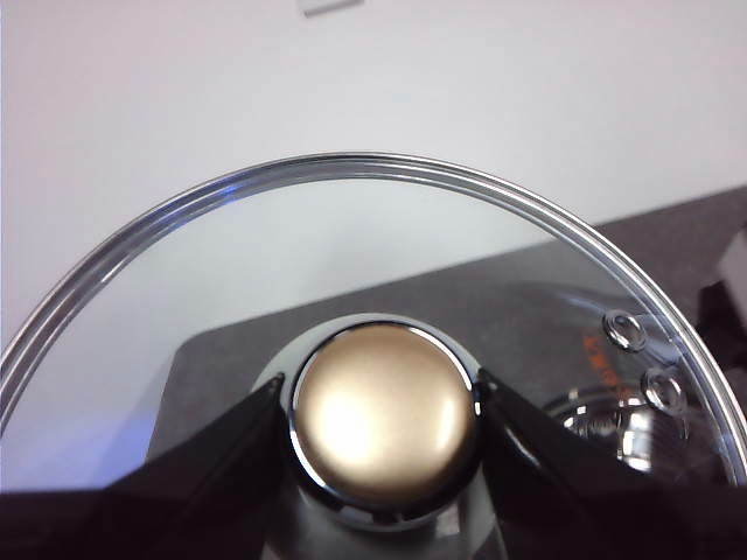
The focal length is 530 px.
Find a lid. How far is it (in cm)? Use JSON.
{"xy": [377, 279], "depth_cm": 79.5}
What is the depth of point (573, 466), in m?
0.085
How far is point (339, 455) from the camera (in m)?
0.101
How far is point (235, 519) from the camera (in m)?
0.091
